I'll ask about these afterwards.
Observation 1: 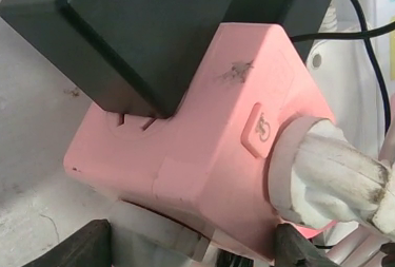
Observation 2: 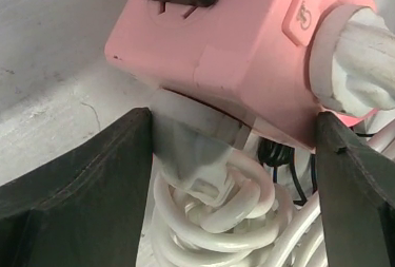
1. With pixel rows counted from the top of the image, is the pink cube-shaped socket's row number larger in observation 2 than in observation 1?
No
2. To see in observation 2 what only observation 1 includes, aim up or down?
Up
